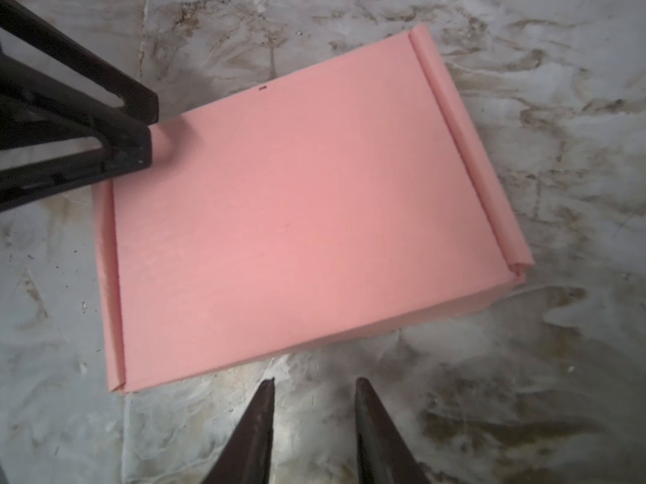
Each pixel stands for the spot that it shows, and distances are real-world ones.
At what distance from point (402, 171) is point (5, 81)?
0.122 m

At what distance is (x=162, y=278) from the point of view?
104mm

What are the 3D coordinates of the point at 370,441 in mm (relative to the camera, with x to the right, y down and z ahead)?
(12, 47, 70)

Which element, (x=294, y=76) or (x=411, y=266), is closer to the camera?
(x=411, y=266)

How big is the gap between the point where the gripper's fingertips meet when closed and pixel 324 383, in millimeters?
35

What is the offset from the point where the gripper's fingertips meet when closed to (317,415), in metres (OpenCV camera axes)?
(0.001, 0.025, 0.030)

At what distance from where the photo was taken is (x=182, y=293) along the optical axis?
0.102 meters

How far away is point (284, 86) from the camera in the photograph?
11.6 centimetres

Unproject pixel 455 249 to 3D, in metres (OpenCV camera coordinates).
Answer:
(0.044, 0.002, 0.092)

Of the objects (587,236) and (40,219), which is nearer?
(587,236)

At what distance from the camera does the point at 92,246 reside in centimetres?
16.1

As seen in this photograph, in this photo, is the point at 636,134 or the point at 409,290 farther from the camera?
the point at 636,134

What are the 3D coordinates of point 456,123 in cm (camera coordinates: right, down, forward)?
(4.9, -4.1, 10.1)

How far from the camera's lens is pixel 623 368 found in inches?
4.49

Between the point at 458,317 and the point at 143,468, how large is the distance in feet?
0.539

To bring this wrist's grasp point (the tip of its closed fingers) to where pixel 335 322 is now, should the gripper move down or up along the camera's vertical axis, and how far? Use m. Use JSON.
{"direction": "up", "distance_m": 0.024}

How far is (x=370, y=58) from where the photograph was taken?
0.375 feet

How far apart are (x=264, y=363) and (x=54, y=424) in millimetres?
120

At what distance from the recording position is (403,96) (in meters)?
0.108

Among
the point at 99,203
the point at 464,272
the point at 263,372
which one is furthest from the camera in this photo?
the point at 263,372

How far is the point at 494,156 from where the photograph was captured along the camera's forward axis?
0.139 m

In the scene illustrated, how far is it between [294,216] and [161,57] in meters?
0.173

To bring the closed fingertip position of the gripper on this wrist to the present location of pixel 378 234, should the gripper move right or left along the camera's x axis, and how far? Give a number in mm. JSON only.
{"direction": "right", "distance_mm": 24}

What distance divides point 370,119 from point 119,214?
110 millimetres

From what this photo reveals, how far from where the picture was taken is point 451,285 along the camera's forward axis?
0.090 metres

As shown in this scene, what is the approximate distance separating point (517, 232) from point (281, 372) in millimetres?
111

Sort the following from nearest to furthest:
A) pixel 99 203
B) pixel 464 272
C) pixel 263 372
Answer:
pixel 464 272
pixel 99 203
pixel 263 372
